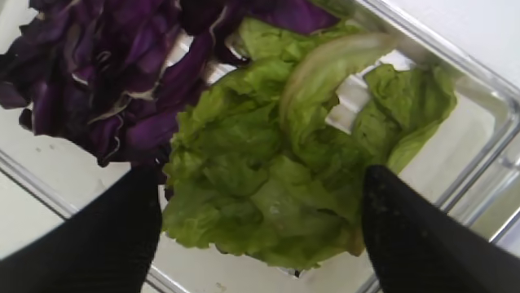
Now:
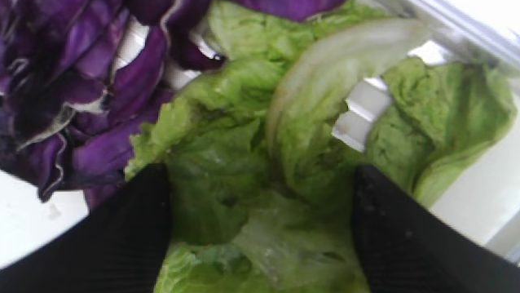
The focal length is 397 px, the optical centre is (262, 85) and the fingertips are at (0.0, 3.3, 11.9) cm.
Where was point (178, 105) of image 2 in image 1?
[214, 91]
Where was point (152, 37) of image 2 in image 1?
[196, 44]
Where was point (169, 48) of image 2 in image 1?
[213, 47]
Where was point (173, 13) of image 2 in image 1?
[217, 23]
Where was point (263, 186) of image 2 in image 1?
[276, 152]
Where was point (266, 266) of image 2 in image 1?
[274, 216]
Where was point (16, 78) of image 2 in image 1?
[101, 65]
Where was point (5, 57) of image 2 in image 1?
[93, 50]
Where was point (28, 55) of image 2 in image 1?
[110, 50]
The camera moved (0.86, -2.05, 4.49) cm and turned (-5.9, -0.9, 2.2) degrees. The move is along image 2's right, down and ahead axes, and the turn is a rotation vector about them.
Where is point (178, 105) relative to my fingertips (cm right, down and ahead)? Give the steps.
In image 1: (214, 91)
Lens distortion: small
With the camera's turn undone = (214, 91) rotated by (5.9, 0.9, -2.2) degrees = (220, 52)
Parallax in y = 52 - 105 = -53 px
Pixels from centre = 52 - 85 = -33 px
Depth = (focal length * move down - pixels from centre * move ahead) / parallax = (397 * (-2.05) - (-33) * 4.49) / (-53) = (-813.85 - (-148.17)) / (-53) = -665.68 / (-53) = 12.6 cm
Right of the camera = (x - centre x) * depth / focal length = (178 - 262) * 12.6 / 397 = -2.7 cm
Down from the camera = (y - centre y) * depth / focal length = (105 - 85) * 12.6 / 397 = 0.6 cm
Offset = (right, down, depth) - fingertips = (-2.7, 0.6, 12.6) - (0.0, 3.3, 11.9) = (-2.7, -2.7, 0.7) cm
Between the fingers? no
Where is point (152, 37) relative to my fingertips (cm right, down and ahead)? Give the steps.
In image 1: (196, 44)
Lens distortion: small
With the camera's turn undone = (196, 44) rotated by (5.9, 0.9, -2.2) degrees = (199, 5)
Parallax in x = 199 - 152 = 47 px
Pixels from centre = 199 - 262 = -63 px
Depth = (focal length * move right - pixels from centre * move ahead) / parallax = (397 * 0.86 - (-63) * 4.49) / 47 = (341.42 - (-282.87)) / 47 = 624.29 / 47 = 13.3 cm
Right of the camera = (x - centre x) * depth / focal length = (152 - 262) * 13.3 / 397 = -3.7 cm
Down from the camera = (y - centre y) * depth / focal length = (37 - 85) * 13.3 / 397 = -1.6 cm
Offset = (right, down, depth) - fingertips = (-3.7, -1.6, 13.3) - (0.0, 3.3, 11.9) = (-3.7, -4.9, 1.4) cm
Between the fingers? no
